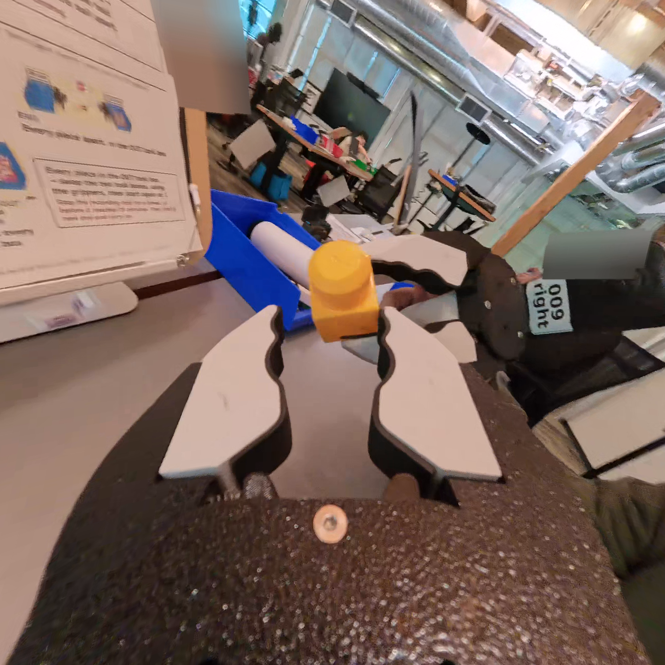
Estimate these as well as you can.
Tell me: the grey table at (x=90, y=360) or the spot at pixel (x=495, y=72), which is nearer the camera? The grey table at (x=90, y=360).
Any idea how far the spot at pixel (x=398, y=433) is from the grey table at (x=90, y=360)? Use cm. 35.0 centimetres.
The spot at pixel (x=604, y=388) is further than the spot at pixel (x=100, y=174) by how much? Use cm. 88.6 centimetres.
Based on this photo, what's the distance between the spot at pixel (x=495, y=72) and the spot at pixel (x=100, y=174)? Use cm. 604.7 centimetres.
does the spot at pixel (x=398, y=433) sit closer to the lens than the spot at pixel (x=113, y=359) does
True or false? True.
Estimate depth: the spot at pixel (x=543, y=109). Use cm. 415.9 centimetres.
Determine whether the spot at pixel (x=330, y=161) is located at a distance greater than 500 centimetres from the camera. True or false? False.
